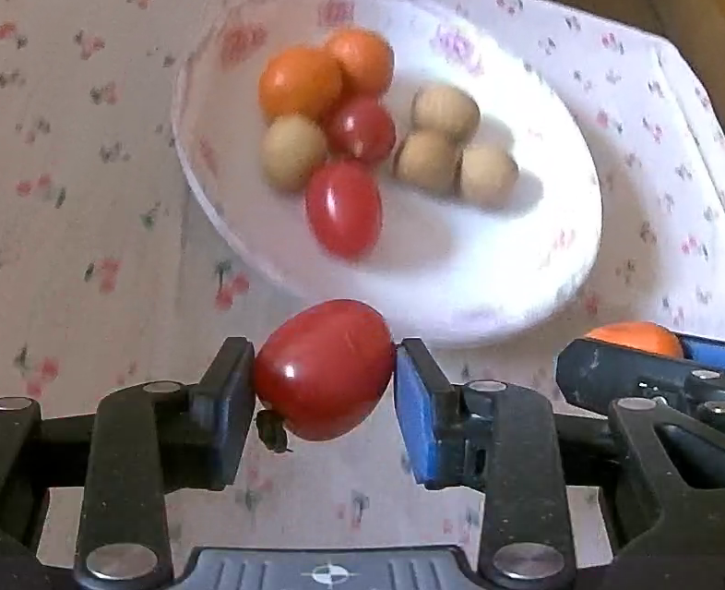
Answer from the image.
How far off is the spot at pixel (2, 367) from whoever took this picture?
20.3 cm.
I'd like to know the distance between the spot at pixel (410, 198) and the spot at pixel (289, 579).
24.0 cm.
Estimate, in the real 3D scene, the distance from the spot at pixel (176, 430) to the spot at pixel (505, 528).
5.6 cm.
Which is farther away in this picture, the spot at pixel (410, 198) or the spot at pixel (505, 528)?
The spot at pixel (410, 198).
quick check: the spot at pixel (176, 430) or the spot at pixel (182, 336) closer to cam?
The spot at pixel (176, 430).
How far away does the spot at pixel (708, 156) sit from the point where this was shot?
39.9 cm.
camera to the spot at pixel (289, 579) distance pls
6.3 cm.
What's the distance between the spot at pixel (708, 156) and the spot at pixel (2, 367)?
40.8 cm.
